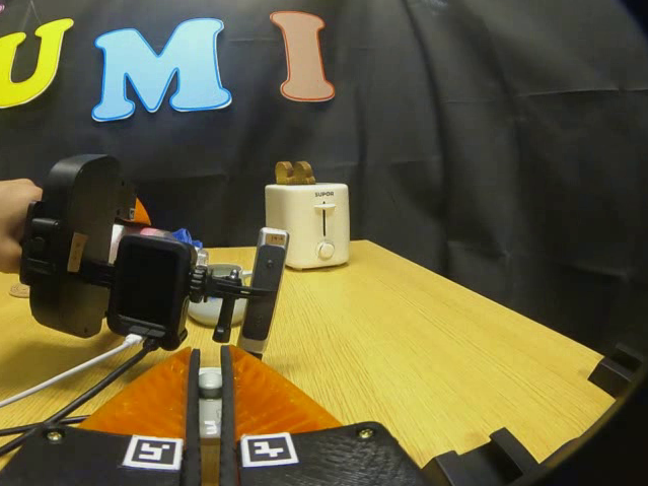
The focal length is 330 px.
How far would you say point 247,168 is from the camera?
73.0cm

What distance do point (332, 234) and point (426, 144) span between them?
0.422m

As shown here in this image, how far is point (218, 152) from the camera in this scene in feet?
2.280

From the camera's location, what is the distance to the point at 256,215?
0.764m

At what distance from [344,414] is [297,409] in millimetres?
135

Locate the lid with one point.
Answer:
(210, 385)

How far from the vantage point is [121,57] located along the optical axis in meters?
0.555

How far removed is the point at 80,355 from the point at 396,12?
112.0 centimetres

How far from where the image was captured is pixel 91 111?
55.9 centimetres

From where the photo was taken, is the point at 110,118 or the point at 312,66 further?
the point at 312,66

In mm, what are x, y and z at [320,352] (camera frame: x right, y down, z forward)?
(4, 118, 299)

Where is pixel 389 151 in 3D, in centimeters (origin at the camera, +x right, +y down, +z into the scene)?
(18.6, -25.8, 81.7)

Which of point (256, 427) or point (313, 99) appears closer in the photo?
point (256, 427)

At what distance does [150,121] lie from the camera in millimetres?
619

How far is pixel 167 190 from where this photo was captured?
675mm

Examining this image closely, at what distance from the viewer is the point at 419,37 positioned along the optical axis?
2.377 feet

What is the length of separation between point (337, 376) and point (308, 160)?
636 mm
